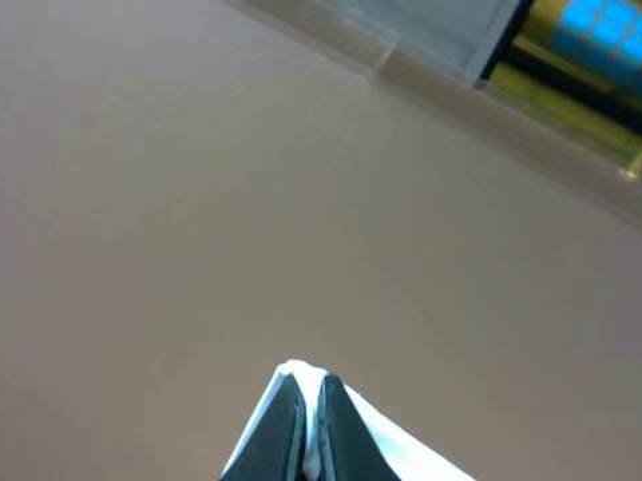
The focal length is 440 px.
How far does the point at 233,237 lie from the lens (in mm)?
390

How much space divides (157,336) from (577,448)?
0.403 metres

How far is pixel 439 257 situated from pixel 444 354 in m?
0.090

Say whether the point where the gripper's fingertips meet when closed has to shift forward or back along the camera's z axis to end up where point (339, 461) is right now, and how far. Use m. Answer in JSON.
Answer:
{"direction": "back", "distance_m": 0.036}

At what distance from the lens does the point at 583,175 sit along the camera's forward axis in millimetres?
360

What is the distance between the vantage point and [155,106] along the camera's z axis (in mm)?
384

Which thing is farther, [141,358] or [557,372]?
[141,358]

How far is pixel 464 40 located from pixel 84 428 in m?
1.819

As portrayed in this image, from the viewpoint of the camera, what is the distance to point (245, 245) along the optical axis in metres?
0.390

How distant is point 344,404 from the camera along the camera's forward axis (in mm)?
78

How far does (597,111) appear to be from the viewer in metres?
1.799

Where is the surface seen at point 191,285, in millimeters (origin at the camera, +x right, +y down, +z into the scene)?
(-119, 41, 398)

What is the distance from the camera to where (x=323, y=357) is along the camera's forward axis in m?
0.401

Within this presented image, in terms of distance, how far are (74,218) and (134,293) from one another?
0.089 meters

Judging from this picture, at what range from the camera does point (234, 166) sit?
38.4 cm

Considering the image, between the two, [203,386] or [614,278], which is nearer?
[614,278]

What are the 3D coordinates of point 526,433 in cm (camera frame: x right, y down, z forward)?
(18.9, 17.8, 39.8)

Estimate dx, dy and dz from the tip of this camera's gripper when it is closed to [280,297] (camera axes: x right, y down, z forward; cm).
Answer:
(-3.5, 1.8, 30.0)

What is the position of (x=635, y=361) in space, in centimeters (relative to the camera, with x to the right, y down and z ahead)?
(27.3, 10.5, 37.6)

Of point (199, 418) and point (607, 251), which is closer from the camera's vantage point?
point (607, 251)

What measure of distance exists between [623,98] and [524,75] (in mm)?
409

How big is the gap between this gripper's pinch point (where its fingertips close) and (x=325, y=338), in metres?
0.309

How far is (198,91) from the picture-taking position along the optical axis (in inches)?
14.97

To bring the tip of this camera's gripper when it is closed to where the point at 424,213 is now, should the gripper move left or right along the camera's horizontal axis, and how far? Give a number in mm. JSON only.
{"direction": "right", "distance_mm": 91}

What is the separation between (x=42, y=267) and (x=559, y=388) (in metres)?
0.490
